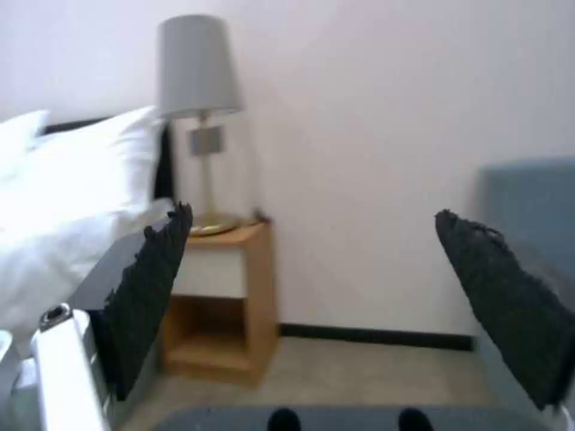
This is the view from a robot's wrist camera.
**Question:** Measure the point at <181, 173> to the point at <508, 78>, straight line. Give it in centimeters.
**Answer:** 138.2

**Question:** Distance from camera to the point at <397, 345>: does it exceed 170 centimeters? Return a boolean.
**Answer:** false

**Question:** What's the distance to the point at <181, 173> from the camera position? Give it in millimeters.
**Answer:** 1427

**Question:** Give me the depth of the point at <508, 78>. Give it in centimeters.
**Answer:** 102.9

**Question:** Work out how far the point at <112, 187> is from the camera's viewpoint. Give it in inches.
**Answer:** 45.4

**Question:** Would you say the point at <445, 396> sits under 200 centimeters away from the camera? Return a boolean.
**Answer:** true

